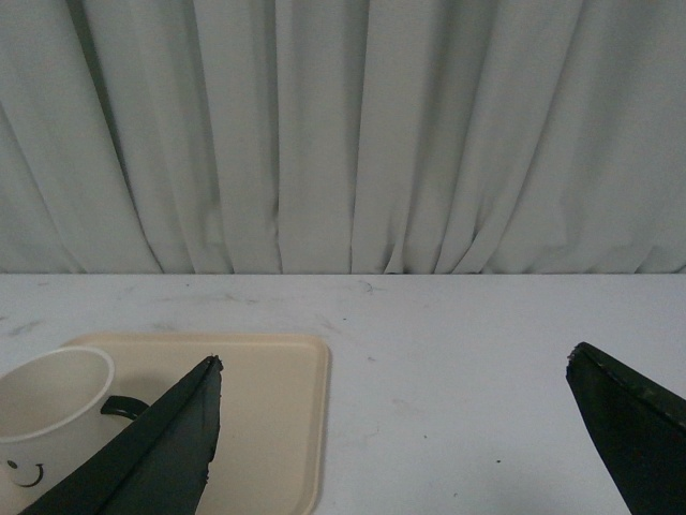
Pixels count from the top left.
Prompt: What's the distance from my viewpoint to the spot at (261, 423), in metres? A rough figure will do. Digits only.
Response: 0.40

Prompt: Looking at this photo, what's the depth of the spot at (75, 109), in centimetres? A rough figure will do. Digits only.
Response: 49

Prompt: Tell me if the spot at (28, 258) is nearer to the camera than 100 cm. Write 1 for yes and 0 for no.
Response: 1

